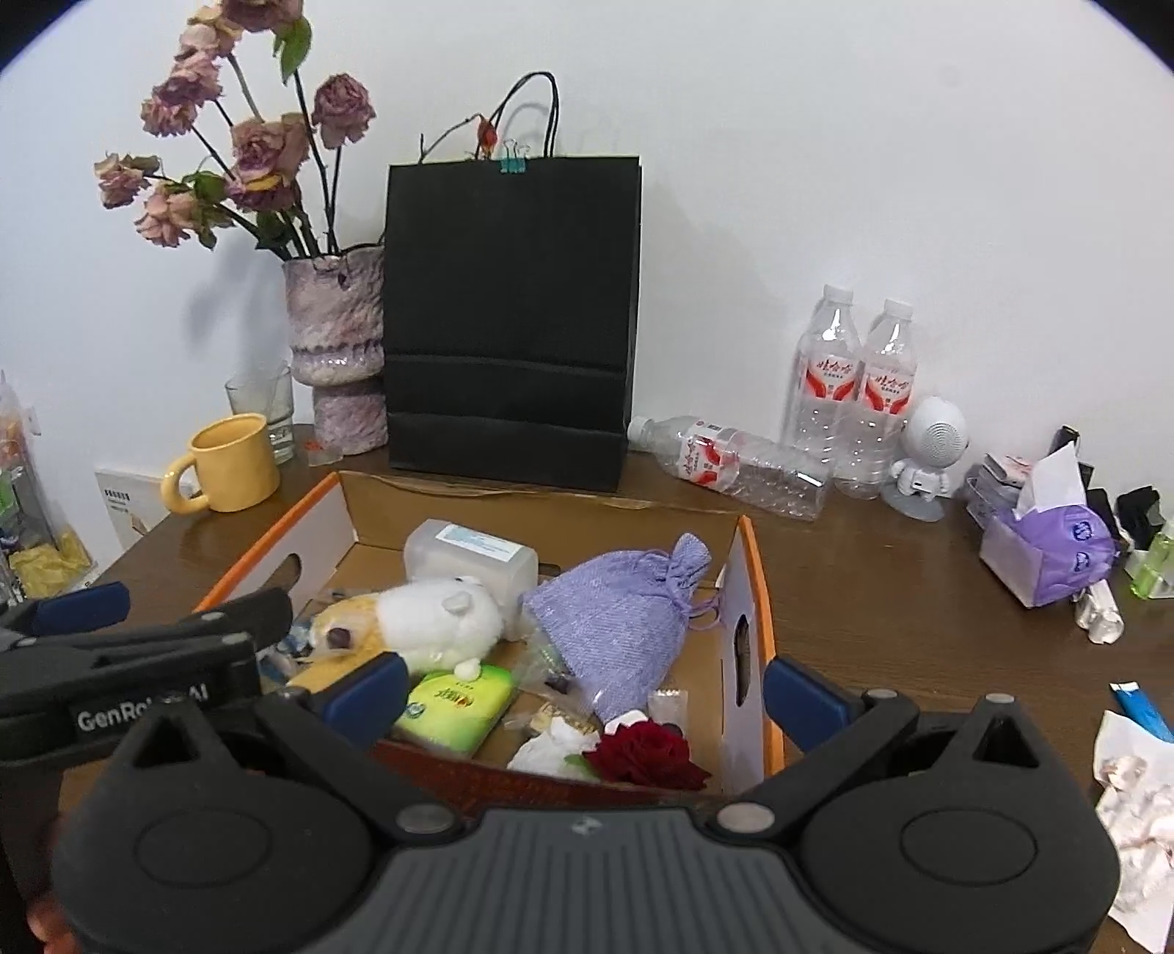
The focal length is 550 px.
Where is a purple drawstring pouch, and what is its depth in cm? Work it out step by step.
Position in the image: (617, 614)
Edge pixels: (601, 556), (672, 661)
Size in pixels = √((672 − 601)² + (661 − 556)²) = 127 px
Real size ≈ 8.0 cm
Depth = focal length × real size ÷ size in pixels = 550 × 8.0 ÷ 127 = 34.6 cm
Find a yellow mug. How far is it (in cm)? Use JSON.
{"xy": [230, 455], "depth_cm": 46.4}
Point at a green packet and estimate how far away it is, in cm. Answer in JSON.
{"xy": [450, 713], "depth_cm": 27.4}
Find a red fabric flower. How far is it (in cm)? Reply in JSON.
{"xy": [646, 753], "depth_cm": 24.6}
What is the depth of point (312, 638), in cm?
28.3
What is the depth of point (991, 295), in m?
0.455
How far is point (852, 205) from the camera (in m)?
0.451
